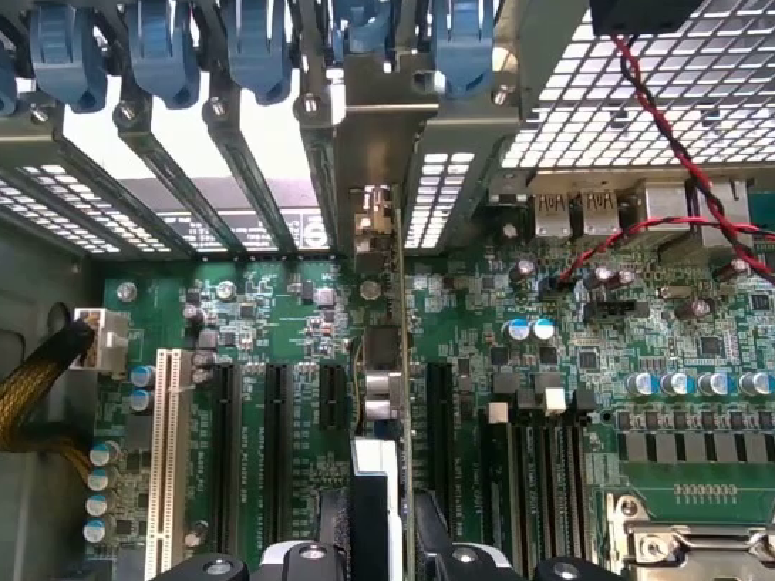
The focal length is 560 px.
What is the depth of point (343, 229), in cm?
19.0
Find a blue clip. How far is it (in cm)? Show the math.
Position in the image: (164, 49)
Edges: (131, 56), (193, 46)
Apparent span = sqrt((193 - 131)^2 + (56 - 46)^2) = 63 px
Physical span: about 1.2 cm
Distance from the camera = focal length * physical span / apparent span = 560 * 1.2 / 63 = 10.7 cm
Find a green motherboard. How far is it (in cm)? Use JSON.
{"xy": [674, 319], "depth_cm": 21.5}
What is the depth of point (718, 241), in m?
0.191
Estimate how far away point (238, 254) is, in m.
0.224
